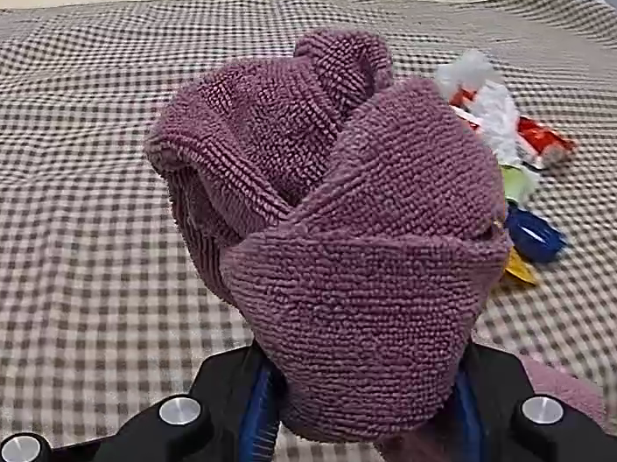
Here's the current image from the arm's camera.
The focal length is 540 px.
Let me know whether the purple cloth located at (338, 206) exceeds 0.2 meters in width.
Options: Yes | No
No

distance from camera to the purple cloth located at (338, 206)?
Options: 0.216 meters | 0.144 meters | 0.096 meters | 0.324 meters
0.096 meters

